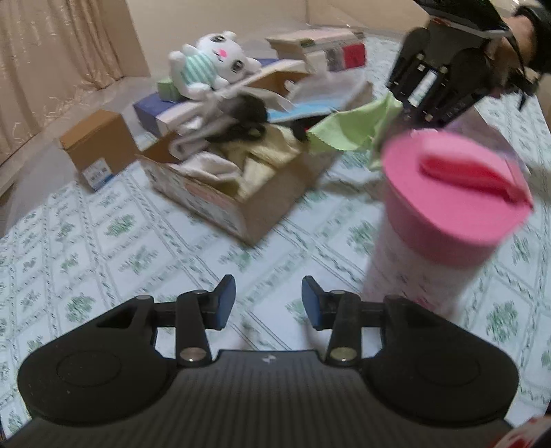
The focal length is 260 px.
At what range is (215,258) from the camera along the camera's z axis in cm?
25.7

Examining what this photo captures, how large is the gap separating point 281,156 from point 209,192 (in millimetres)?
106

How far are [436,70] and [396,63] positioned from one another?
0.205 feet

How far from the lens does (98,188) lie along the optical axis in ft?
1.304

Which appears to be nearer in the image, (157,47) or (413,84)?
(413,84)

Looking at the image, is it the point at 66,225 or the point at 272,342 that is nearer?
the point at 272,342

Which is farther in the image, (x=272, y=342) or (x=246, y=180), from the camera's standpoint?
(x=246, y=180)

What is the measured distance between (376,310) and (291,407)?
0.196ft

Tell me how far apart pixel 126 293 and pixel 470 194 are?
1.001 feet

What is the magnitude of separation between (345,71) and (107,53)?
5.379 ft

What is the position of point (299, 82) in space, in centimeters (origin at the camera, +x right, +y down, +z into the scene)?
(6.0, -27.0, 45.9)

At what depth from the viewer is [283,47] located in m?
0.584

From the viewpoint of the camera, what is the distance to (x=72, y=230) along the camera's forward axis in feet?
1.079

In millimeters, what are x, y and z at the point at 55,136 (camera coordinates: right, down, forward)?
(-1027, -395, 874)

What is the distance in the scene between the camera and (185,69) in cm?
39.8

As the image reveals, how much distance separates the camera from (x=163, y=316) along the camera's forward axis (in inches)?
3.54

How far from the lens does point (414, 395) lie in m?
0.040

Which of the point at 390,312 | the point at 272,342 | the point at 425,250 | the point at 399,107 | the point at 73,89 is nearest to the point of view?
the point at 390,312

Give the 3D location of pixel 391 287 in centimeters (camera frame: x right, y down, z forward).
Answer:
(8.0, 4.5, 15.0)

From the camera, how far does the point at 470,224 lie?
0.285 feet

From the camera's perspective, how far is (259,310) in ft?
0.694

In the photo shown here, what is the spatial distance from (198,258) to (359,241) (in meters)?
0.166

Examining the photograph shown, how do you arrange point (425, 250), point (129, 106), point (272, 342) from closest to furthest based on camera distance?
point (425, 250) < point (272, 342) < point (129, 106)
